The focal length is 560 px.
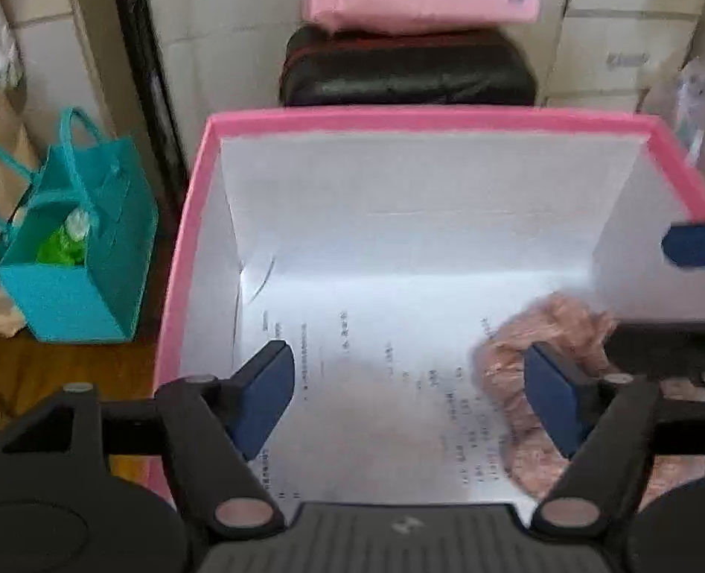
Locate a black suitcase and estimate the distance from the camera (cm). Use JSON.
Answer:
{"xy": [409, 68], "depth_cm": 68.3}

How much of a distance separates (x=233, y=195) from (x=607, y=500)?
21.4 cm

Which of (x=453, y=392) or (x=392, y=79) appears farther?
(x=392, y=79)

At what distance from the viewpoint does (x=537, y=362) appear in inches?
5.02

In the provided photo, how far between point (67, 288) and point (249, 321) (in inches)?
21.69

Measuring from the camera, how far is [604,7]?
0.845 m

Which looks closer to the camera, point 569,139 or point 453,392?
point 569,139

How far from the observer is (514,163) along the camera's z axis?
0.782 ft

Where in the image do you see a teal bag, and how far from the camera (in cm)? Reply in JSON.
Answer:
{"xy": [77, 247], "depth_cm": 75.7}

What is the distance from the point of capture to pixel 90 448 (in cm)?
7.6

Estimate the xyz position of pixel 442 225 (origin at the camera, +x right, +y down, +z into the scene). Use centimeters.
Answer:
(4.4, -3.0, 26.9)

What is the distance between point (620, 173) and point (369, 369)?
0.155 metres

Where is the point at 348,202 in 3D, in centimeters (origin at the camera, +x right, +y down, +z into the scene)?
(-0.2, -3.9, 25.4)

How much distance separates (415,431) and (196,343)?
11.3 cm

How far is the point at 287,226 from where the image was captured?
265mm

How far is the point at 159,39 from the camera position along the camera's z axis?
0.775 meters

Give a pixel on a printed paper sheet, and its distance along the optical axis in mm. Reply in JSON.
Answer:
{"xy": [397, 381], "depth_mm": 263}

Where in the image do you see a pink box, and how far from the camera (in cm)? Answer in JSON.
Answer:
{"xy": [427, 122], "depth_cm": 22.1}

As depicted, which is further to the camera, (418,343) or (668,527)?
(418,343)

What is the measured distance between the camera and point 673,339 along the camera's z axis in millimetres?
130

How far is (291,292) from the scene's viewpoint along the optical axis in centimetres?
29.0
